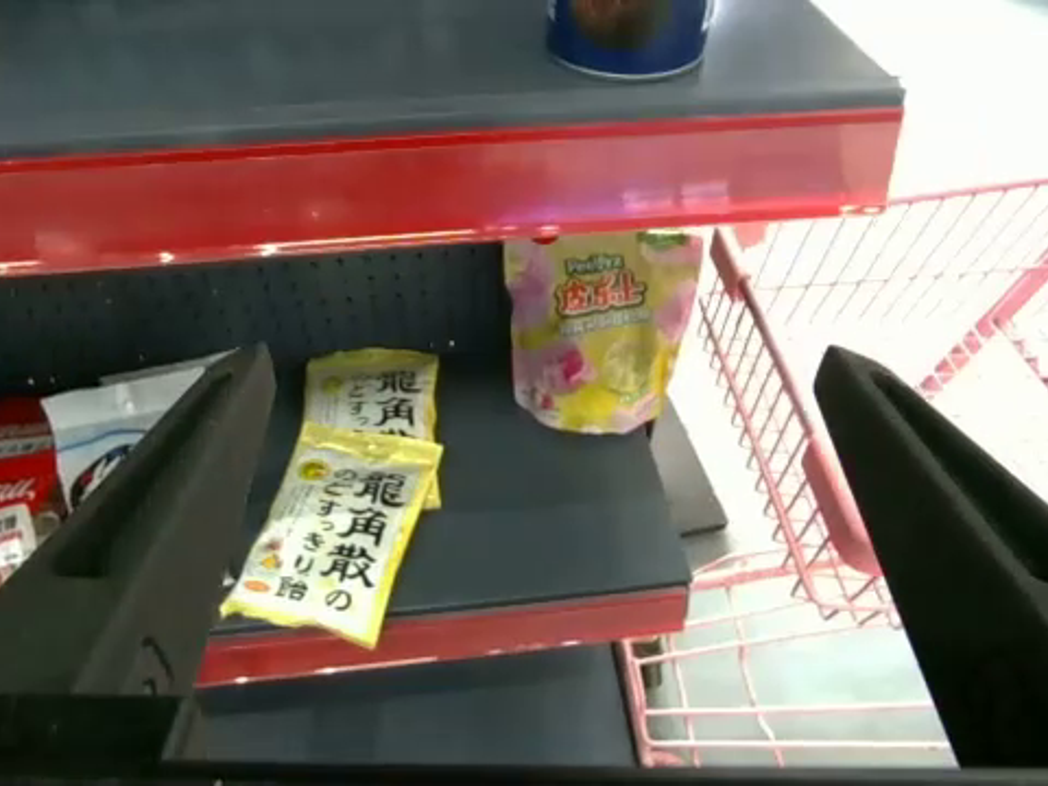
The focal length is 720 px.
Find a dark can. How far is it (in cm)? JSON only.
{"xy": [623, 40], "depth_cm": 27.1}
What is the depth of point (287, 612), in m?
0.56
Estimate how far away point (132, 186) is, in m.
0.26
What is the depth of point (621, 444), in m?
0.69
